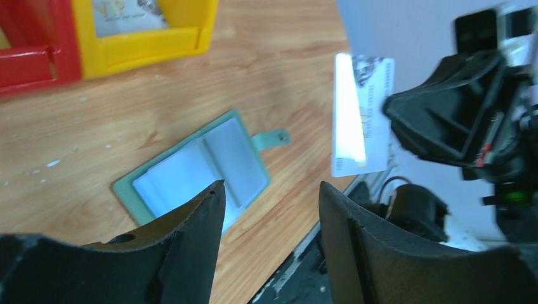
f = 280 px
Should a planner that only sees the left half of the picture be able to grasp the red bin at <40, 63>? Yes.
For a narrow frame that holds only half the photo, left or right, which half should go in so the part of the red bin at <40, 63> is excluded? Right.
